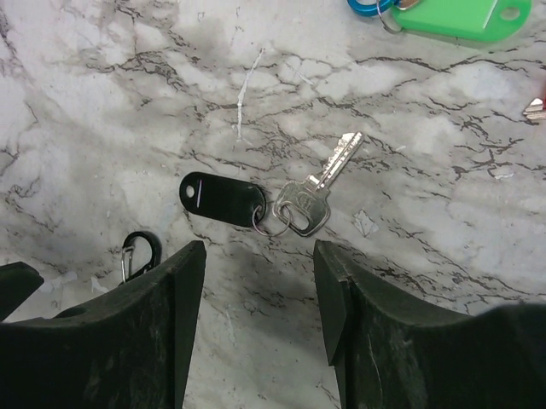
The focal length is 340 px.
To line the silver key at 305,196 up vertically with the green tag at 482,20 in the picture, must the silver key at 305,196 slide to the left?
No.
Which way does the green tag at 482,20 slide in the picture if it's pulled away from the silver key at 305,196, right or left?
Right.
